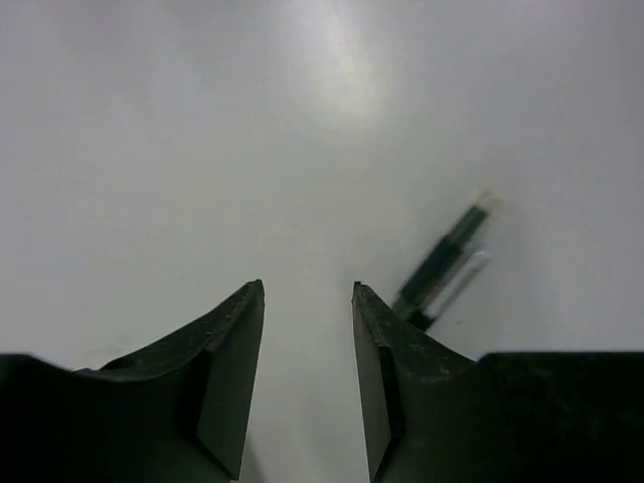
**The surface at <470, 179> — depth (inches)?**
9.4

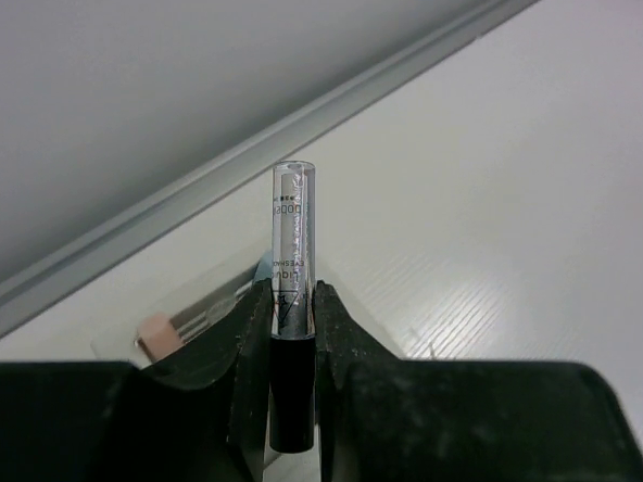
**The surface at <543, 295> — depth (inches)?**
14.1

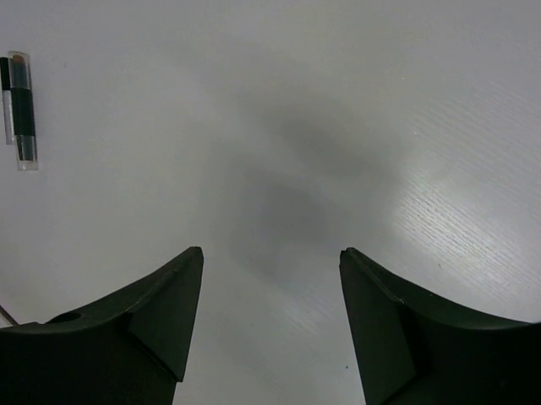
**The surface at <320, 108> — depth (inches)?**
10.6

